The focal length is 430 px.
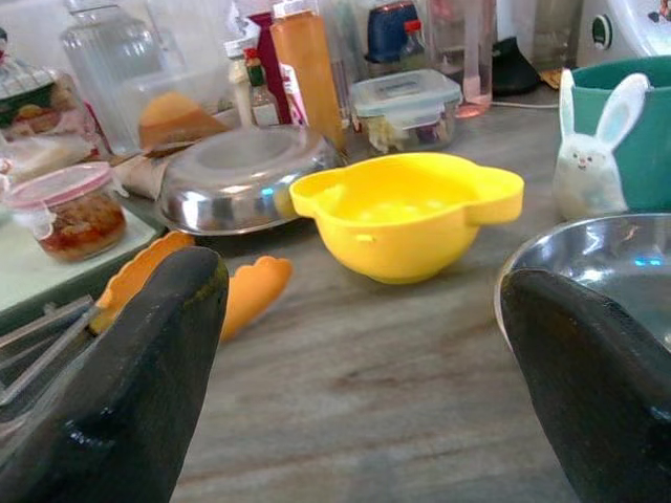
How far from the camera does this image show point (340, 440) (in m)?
0.183

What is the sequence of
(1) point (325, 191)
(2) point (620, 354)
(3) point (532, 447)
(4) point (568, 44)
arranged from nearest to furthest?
(2) point (620, 354) → (3) point (532, 447) → (1) point (325, 191) → (4) point (568, 44)

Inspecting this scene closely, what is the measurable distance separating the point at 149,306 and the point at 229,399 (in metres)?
0.159

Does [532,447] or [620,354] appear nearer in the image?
[620,354]

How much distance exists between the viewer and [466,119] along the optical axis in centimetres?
53.2

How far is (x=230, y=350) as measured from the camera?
24.5 cm

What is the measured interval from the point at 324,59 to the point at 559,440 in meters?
0.421

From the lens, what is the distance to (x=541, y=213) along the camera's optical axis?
305 mm

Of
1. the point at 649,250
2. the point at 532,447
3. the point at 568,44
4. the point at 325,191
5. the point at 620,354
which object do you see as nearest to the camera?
the point at 620,354

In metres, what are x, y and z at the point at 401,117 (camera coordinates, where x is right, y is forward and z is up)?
(0.062, 0.427, 0.131)

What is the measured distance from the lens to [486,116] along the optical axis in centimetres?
53.0

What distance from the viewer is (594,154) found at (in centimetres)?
23.6

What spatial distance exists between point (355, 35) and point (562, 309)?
0.647 metres

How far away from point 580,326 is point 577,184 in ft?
0.694

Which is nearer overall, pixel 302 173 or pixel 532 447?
pixel 532 447

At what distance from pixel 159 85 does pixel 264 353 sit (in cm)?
60.0

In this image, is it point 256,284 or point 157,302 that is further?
point 256,284

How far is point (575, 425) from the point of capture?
7.4 cm

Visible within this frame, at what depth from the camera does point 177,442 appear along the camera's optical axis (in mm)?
73

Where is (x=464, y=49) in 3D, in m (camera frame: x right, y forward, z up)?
(0.155, 0.523, 0.245)

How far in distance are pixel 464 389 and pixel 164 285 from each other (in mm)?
155

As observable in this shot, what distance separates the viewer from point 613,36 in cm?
45.4

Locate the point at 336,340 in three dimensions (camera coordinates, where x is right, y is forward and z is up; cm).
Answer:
(-0.2, 23.6, -5.0)
